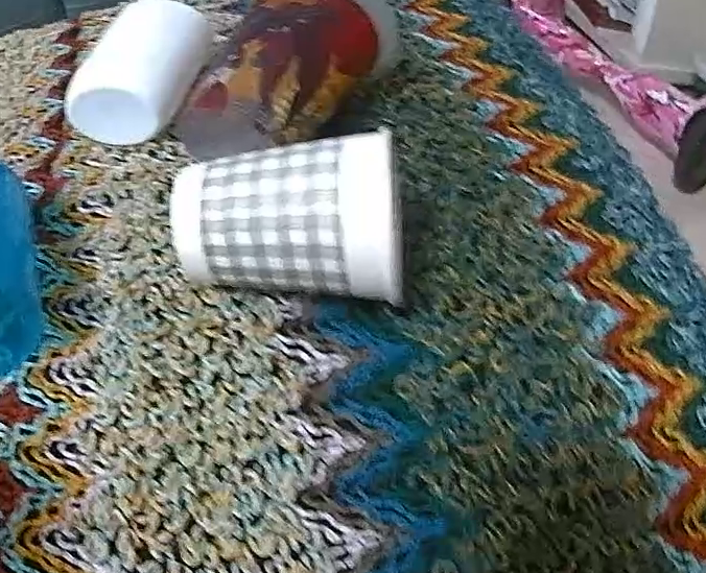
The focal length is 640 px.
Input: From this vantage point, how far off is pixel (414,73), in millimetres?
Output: Approximately 383 millimetres
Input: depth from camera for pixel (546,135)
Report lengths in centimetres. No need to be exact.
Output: Approximately 35 centimetres
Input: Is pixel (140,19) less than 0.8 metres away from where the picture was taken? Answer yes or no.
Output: Yes
